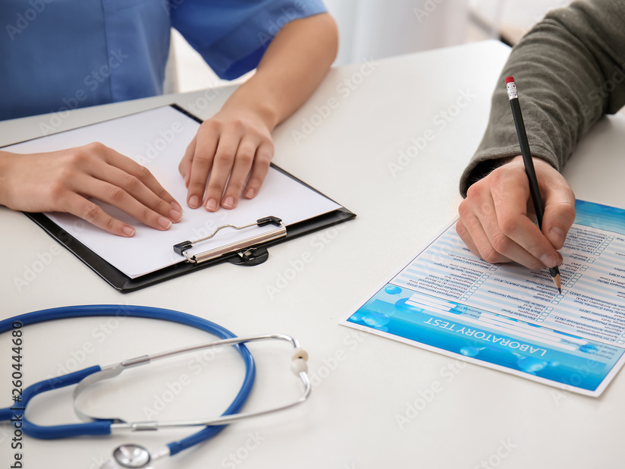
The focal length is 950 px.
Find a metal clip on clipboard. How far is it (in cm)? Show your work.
Location: (238, 245)
Opposite edges: (180, 254), (286, 234)
Size in pixels = √((286 - 180)² + (254 - 234)²) = 108 px
True size ≈ 9.1 cm
Distance = focal length · true size / size in pixels = 950 · 9.1 / 108 = 80.0 cm
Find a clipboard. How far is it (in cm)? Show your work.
Location: (191, 262)
Opposite edges: (64, 247), (355, 216)
Size in pixels = √((355 - 64)² + (247 - 216)²) = 293 px
True size ≈ 24.5 cm
Distance = focal length · true size / size in pixels = 950 · 24.5 / 293 = 79.4 cm
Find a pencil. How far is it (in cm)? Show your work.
Location: (529, 166)
Opposite edges: (509, 77), (559, 292)
Size in pixels = √((559 - 509)² + (292 - 77)²) = 221 px
True size ≈ 18.6 cm
Distance = focal length · true size / size in pixels = 950 · 18.6 / 221 = 80.0 cm
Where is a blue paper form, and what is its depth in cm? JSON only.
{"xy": [528, 305], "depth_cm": 75.6}
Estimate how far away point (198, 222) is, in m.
0.83
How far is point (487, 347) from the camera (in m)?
0.71
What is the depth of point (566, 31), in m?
1.02
